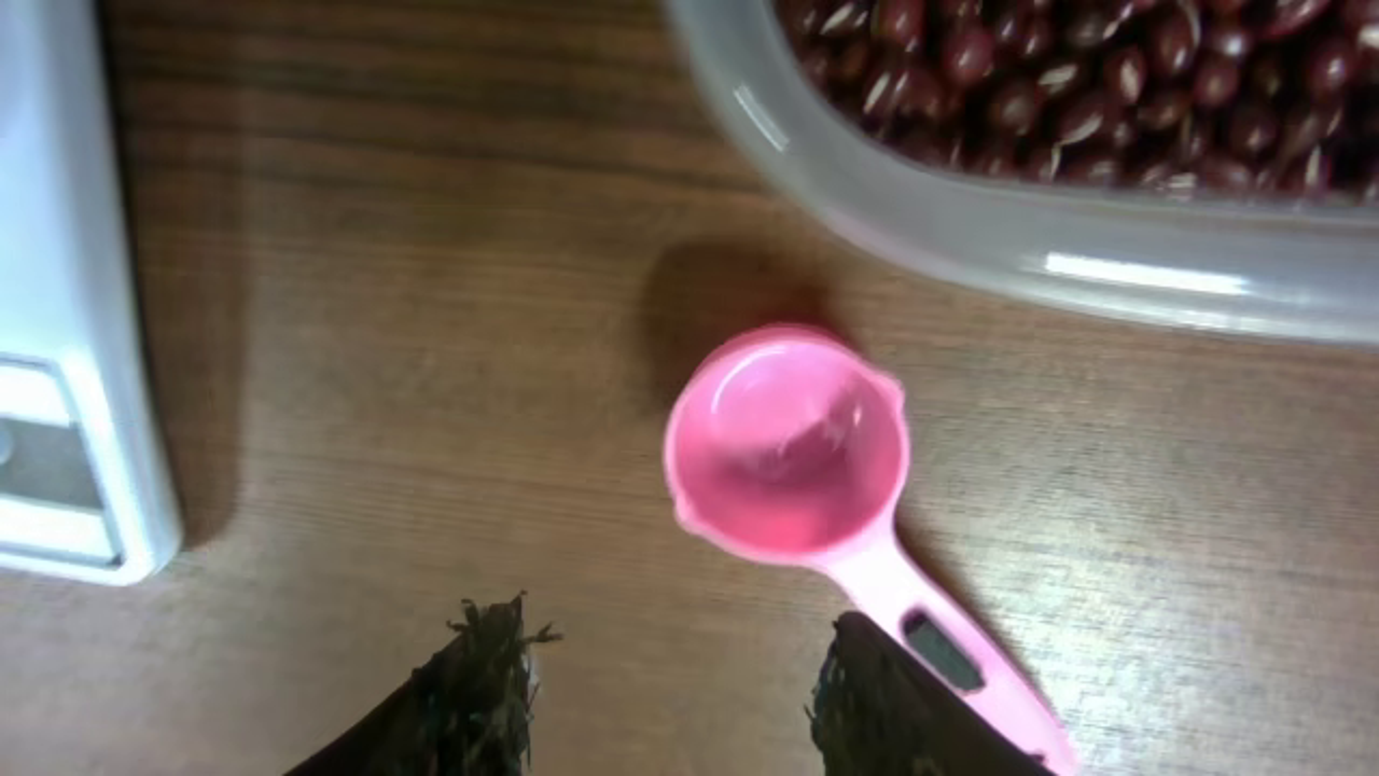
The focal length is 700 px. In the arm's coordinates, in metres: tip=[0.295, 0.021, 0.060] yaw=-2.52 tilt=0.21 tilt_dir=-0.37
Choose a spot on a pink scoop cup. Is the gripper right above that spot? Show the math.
Pink scoop cup: at (787, 434)
Going straight down, the gripper lands at: (713, 490)
Error right in the picture ≈ 0.015 m
Error up in the picture ≈ 0.008 m
Picture right, in the arm's axes = (cos(yaw), sin(yaw)) = (cos(-2.52), sin(-2.52)) = (-0.813, -0.582)
Picture up, in the arm's axes = (-sin(yaw), cos(yaw)) = (0.582, -0.813)
Move = error right × picture right + error up × picture up = 0.015 × (-0.813, -0.582) + 0.008 × (0.582, -0.813) = (-0.008, -0.015) m
Target = tip + move = (0.295, 0.021) + (-0.008, -0.015) = (0.287, 0.006) m
Distance to move = √((-0.008)² + (-0.015)²) = 0.017 m
Lined up (within 0.02 m)? 0.017 < 0.02, so yes
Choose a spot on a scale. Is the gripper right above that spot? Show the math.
Scale: at (89, 505)
Going straight down, the gripper lands at: (713, 490)
Error right in the picture ≈ -0.152 m
Error up in the picture ≈ -0.014 m
Picture right, in the arm's axes = (cos(yaw), sin(yaw)) = (cos(-2.52), sin(-2.52)) = (-0.813, -0.582)
Picture up, in the arm's axes = (-sin(yaw), cos(yaw)) = (0.582, -0.813)
Move = error right × picture right + error up × picture up = -0.152 × (-0.813, -0.582) + (-0.014) × (0.582, -0.813) = (0.115, 0.100) m
Target = tip + move = (0.295, 0.021) + (0.115, 0.100) = (0.410, 0.121) m
Distance to move = √(0.115² + 0.100²) = 0.152 m
Lined up (within 0.02 m)? 0.152 ≥ 0.02, so no
